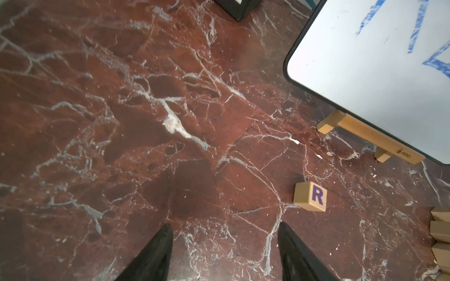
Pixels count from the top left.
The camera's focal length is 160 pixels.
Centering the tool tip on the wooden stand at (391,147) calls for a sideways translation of 28.7 cm right.
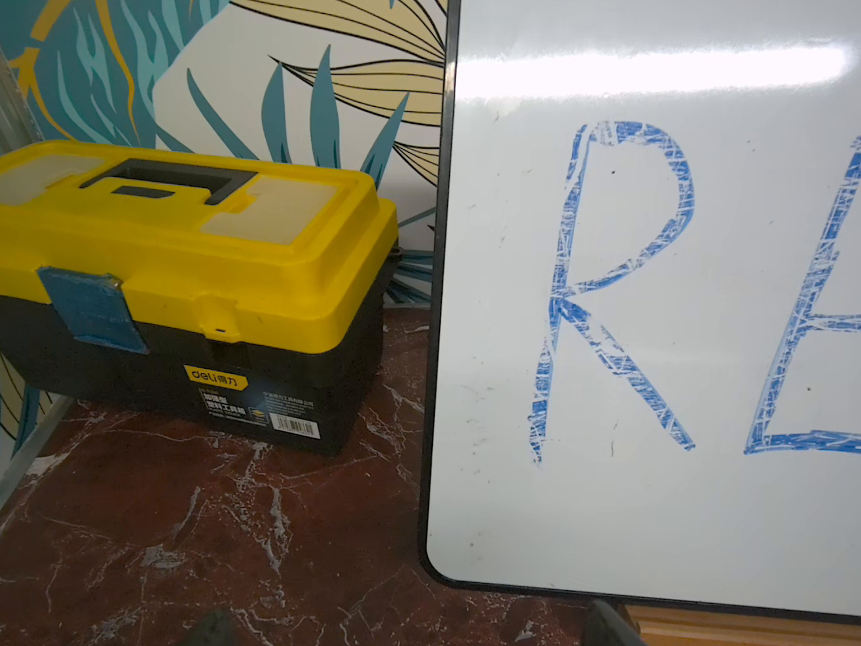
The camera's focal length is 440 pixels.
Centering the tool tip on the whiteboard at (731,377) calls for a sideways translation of 16.5 cm right.
